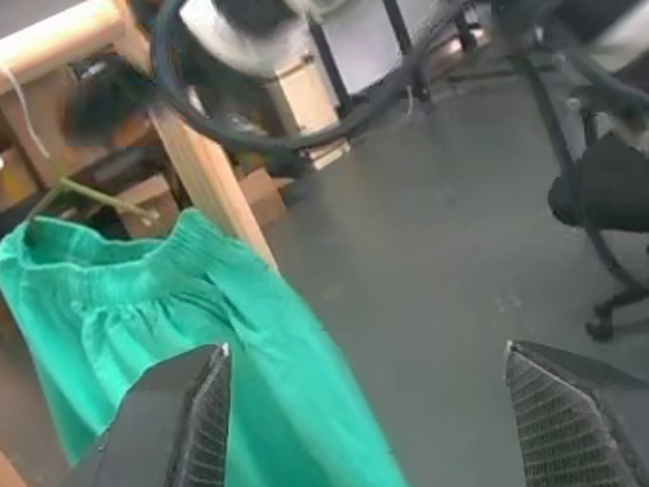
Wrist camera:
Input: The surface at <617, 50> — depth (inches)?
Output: 9.4
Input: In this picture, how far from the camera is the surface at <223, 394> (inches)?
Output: 3.9
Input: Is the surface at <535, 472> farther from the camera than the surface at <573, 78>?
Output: no
